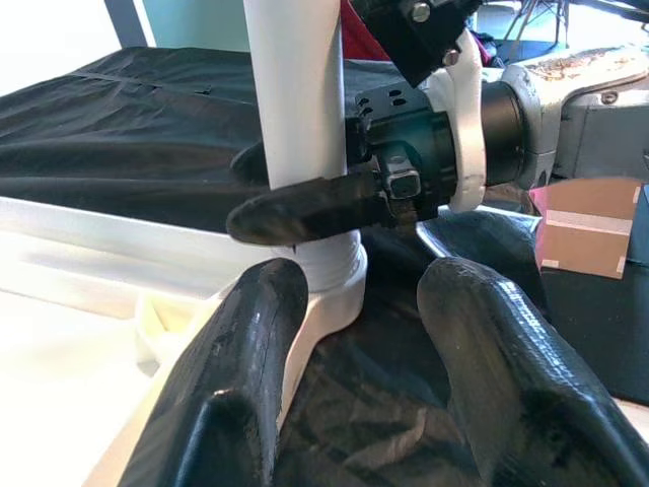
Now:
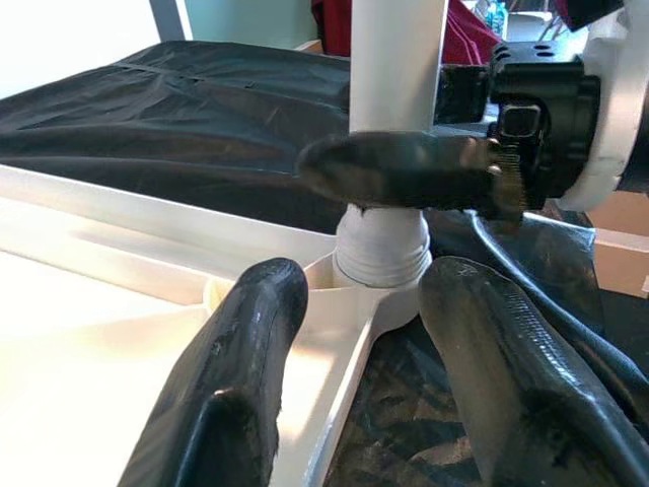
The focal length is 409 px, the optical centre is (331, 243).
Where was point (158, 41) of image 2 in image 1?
[119, 47]
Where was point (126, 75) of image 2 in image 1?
[81, 85]
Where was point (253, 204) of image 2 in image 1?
[201, 212]
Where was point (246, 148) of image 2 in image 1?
[199, 155]
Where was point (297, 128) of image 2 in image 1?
[252, 131]
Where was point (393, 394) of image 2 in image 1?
[332, 397]
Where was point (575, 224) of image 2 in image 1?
[521, 214]
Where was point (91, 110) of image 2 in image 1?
[44, 123]
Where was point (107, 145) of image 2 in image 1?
[58, 160]
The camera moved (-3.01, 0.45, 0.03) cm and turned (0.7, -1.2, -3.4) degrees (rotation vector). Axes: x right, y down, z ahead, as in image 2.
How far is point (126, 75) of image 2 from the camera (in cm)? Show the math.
In image 1: (81, 85)
Lens distortion: small
Corrected for the turn = (81, 85) rotated by (-0.7, 1.2, 3.4) degrees = (103, 79)
Shift in x = 103 − 126 = -23 px
Pixels from centre = 103 − 331 = -228 px
Depth = (focal length × move right − pixels from centre × move ahead) / shift = (409 × (-3.01) − (-228) × 0.03) / (-23) = (-1231.09 − (-6.84)) / (-23) = -1224.25 / (-23) = 53.2 cm
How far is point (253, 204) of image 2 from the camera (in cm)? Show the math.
In image 1: (201, 212)
Lens distortion: small
Corrected for the turn = (201, 212) rotated by (-0.7, 1.2, 3.4) degrees = (212, 210)
Shift in x = 212 − 253 = -41 px
Pixels from centre = 212 − 331 = -119 px
Depth = (focal length × move right − pixels from centre × move ahead) / shift = (409 × (-3.01) − (-119) × 0.03) / (-41) = (-1231.09 − (-3.57)) / (-41) = -1227.52 / (-41) = 29.9 cm
